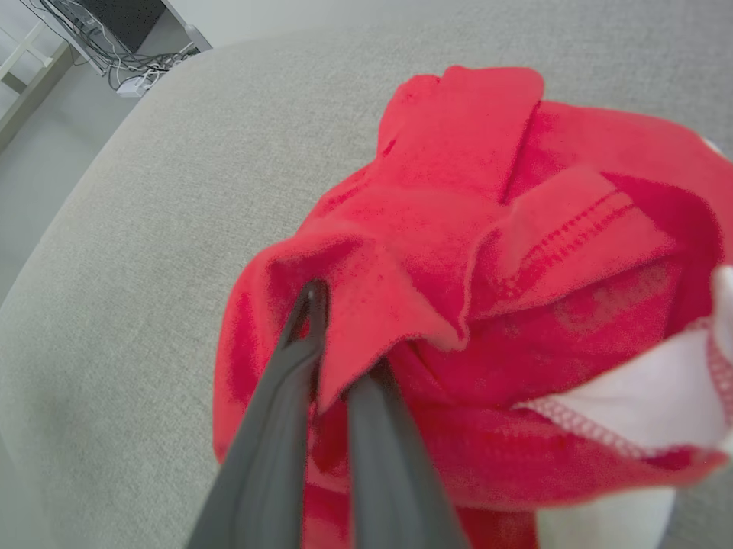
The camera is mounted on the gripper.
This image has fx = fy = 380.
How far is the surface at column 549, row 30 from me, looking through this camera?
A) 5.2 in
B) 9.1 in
B
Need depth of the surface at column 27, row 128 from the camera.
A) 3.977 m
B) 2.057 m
B
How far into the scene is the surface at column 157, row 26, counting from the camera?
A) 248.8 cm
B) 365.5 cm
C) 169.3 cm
C
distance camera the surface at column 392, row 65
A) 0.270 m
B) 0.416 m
A
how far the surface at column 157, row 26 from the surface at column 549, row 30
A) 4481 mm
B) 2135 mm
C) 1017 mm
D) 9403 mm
B
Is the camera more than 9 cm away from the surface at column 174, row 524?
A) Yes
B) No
A
